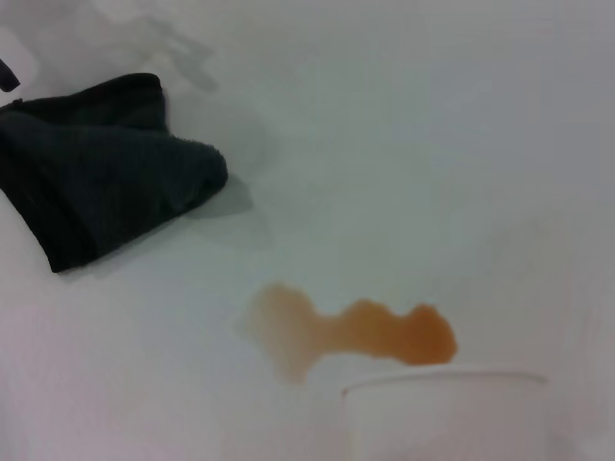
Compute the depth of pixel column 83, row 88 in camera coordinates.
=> Looks like 32.9 centimeters.
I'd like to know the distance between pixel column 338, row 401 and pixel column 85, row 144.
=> It's about 17.1 centimeters.
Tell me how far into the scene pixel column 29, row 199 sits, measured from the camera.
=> Roughly 28.9 centimeters.
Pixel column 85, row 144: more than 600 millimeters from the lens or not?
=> No
